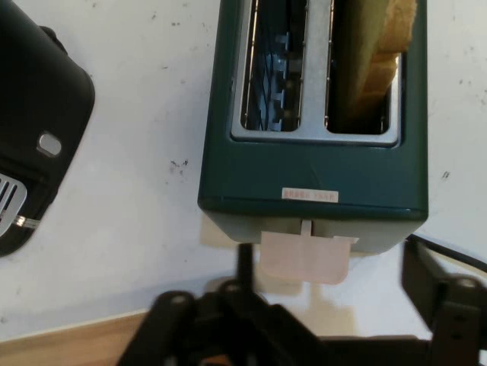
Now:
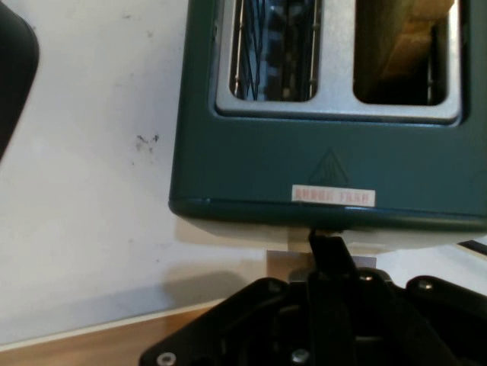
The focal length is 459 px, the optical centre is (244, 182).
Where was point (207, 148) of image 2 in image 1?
[224, 163]
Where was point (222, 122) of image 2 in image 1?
[235, 145]
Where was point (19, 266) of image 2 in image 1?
[75, 264]
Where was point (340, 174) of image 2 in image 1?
[315, 181]
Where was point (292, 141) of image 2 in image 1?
[282, 158]
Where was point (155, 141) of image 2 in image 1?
[185, 165]
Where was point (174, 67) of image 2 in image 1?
[201, 107]
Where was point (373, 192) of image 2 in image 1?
[337, 192]
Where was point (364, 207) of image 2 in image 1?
[330, 202]
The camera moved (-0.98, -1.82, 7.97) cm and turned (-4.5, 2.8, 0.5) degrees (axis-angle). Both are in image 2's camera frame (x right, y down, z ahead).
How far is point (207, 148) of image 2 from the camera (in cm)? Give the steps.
In image 1: (224, 163)
Lens distortion: small
With the camera's turn undone = (224, 163) rotated by (4.5, -2.8, -0.5) degrees = (201, 127)
Disparity in y = 127 - 148 = -21 px
Pixels from centre = 127 - 182 = -55 px
Depth = (focal length * move down - pixels from centre * move ahead) / disparity = (459 * (-1.82) - (-55) * 7.97) / (-21) = (-835.38 - (-438.35)) / (-21) = -397.03 / (-21) = 18.9 cm
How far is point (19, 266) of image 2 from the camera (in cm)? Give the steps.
In image 1: (75, 264)
Lens distortion: small
With the camera's turn undone = (75, 264) rotated by (4.5, -2.8, -0.5) degrees = (52, 230)
Disparity in y = 230 - 266 = -36 px
Pixels from centre = 230 - 182 = 48 px
Depth = (focal length * move down - pixels from centre * move ahead) / disparity = (459 * (-1.82) - 48 * 7.97) / (-36) = (-835.38 - 382.56) / (-36) = -1217.94 / (-36) = 33.8 cm
